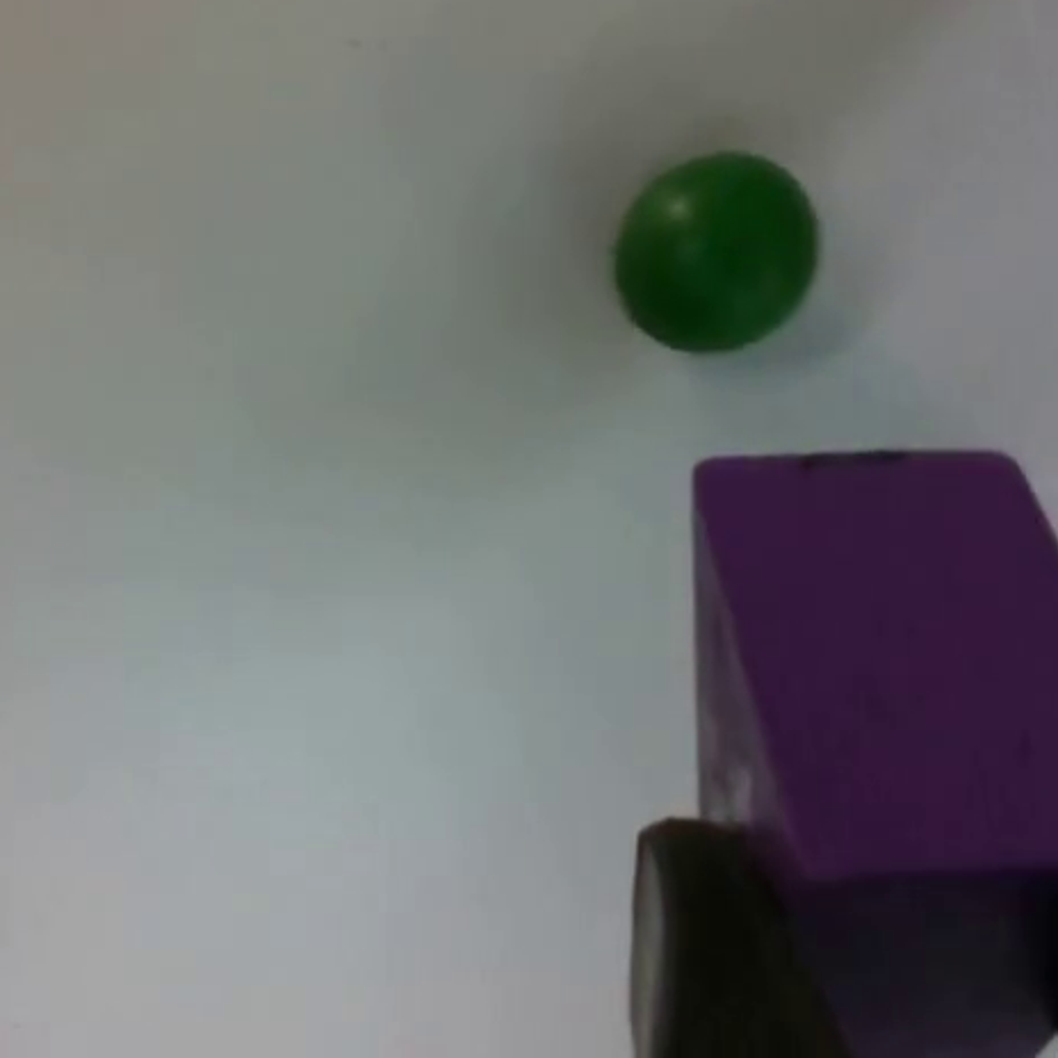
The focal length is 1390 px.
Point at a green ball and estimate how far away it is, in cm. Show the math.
Pixel: (719, 247)
Opposite edges: (614, 251), (817, 251)
Size in pixels = 817 − 614 = 203 px
Physical size ≈ 4.3 cm
Distance = focal length × physical size / size in pixels = 1390 × 4.3 / 203 = 29.4 cm
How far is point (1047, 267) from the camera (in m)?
0.336
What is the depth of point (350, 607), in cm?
34.3
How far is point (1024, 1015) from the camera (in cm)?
11.4
